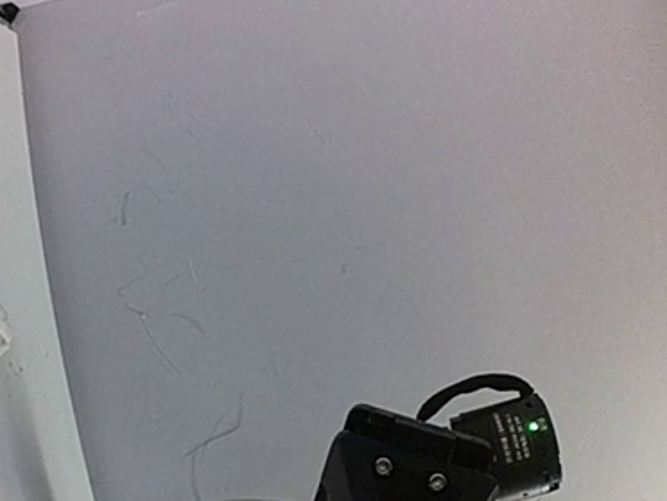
(1) What's the camera depth reading for the spot at pixel x=594, y=245 (cm)?
Solution: 83.3 cm
(2) Please tell me the depth of the spot at pixel x=131, y=440 as seen from the camera. (Unit: cm)
Solution: 78.7 cm
(3) How far apart are the spot at pixel x=330, y=426 and the spot at pixel x=85, y=422 in real space, point to point (cm)?
Solution: 34.3 cm
(4) Let me know the depth of the spot at pixel x=210, y=356. (Unit: cm)
Solution: 79.0 cm
(5) Camera-to-spot at pixel x=70, y=394 range (cm)?
Solution: 76.9 cm
